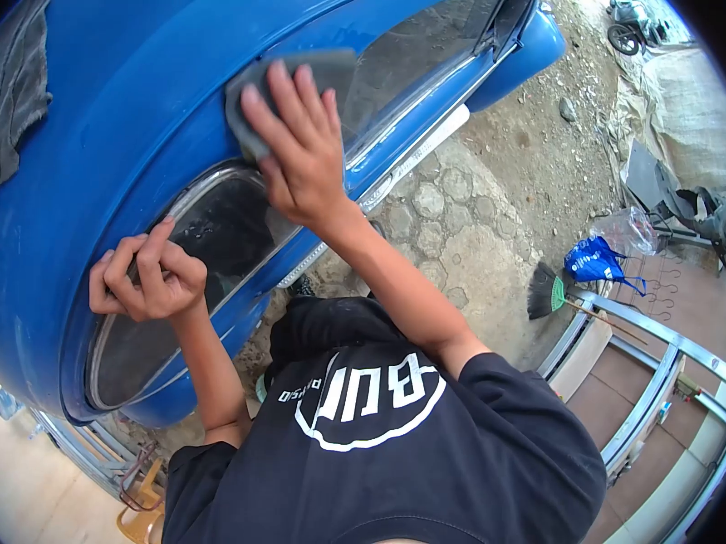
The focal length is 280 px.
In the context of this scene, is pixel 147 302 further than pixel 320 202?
No

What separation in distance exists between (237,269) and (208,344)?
18.6cm

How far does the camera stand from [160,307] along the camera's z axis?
0.562ft

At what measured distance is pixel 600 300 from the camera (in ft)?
4.364

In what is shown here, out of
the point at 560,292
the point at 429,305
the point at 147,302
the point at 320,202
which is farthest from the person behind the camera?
the point at 560,292

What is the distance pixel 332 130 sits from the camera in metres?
0.225

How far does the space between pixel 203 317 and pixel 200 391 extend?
0.121m

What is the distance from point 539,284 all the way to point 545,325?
11.62 inches

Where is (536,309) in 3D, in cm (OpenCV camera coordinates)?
(115.2, 23.2, 157.1)

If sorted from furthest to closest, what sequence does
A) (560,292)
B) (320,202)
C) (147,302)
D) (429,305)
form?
(560,292), (429,305), (320,202), (147,302)

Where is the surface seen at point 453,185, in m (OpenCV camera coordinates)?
(0.495, -0.467, 1.406)

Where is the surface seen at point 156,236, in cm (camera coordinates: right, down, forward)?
(-14.9, -2.7, 16.1)

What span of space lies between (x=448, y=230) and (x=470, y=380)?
1.289 metres

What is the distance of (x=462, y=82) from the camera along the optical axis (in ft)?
1.793

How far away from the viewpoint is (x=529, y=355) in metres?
1.611

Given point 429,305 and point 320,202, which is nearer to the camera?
point 320,202

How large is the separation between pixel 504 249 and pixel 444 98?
1214 mm

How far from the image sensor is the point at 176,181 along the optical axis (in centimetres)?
15.9

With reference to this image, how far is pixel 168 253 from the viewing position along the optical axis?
0.560 feet

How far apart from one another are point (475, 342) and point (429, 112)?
1.627 feet

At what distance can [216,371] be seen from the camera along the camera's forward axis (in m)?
0.283

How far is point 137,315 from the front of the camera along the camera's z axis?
0.542 ft
